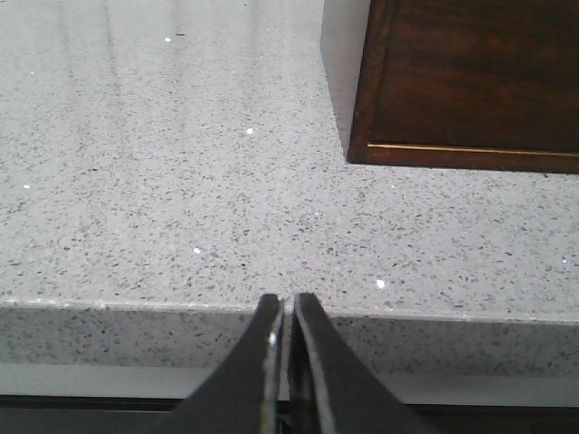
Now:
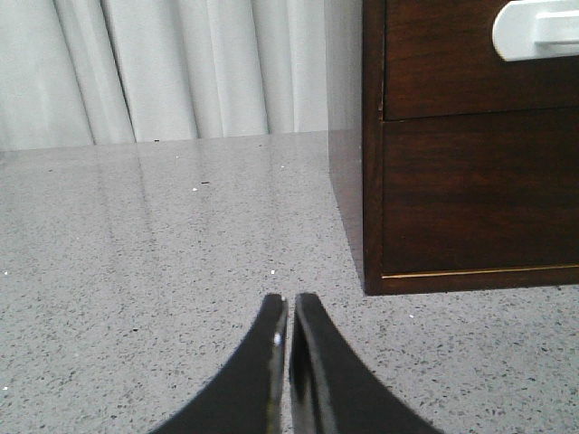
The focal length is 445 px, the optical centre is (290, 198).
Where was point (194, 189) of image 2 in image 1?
[168, 39]
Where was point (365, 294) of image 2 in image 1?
[347, 162]
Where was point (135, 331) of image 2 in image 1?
[94, 170]
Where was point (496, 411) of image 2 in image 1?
[469, 279]
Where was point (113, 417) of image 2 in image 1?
[66, 249]
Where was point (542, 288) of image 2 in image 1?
[529, 174]
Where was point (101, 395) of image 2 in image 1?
[54, 227]
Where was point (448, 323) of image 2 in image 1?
[429, 196]
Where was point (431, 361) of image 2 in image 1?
[409, 228]
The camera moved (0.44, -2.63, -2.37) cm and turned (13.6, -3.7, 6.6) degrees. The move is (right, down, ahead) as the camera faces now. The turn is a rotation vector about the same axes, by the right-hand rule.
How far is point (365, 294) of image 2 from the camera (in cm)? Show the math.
Match in image 1: (347, 162)
Lens distortion: small
Corrected for the turn = (347, 162) rotated by (-13.6, 3.7, -6.6) degrees = (379, 260)
Disparity in y = 260 - 294 = -34 px
Pixels from centre = 260 - 198 = 62 px
Depth = (focal length * move down - pixels from centre * move ahead) / disparity = (445 * (-2.63) - 62 * (-2.37)) / (-34) = (-1170.35 - (-146.94)) / (-34) = -1023.41 / (-34) = 30.1 cm
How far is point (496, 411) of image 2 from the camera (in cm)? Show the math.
Match in image 1: (469, 279)
Lens distortion: small
Corrected for the turn = (469, 279) rotated by (-13.6, 3.7, -6.6) degrees = (533, 374)
Disparity in x = 533 - 496 = 37 px
Pixels from centre = 533 - 290 = 243 px
Depth = (focal length * move right - pixels from centre * move ahead) / disparity = (445 * 0.44 - 243 * (-2.37)) / 37 = (195.8 - (-575.91)) / 37 = 771.71 / 37 = 20.9 cm
